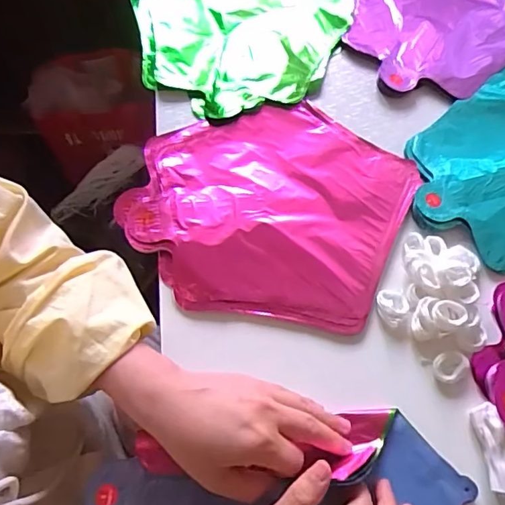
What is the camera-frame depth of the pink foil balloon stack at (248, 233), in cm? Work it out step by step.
Edge pixels: (114, 204), (412, 202)
Actual size parallel to the image plane: about 28.0 cm
Size in pixels = sqrt((412 - 114)^2 + (204 - 202)^2) = 298 px
Focal length: about 480 px
Depth = focal length * actual size / size in pixels = 480 * 28.0 / 298 = 45.1 cm
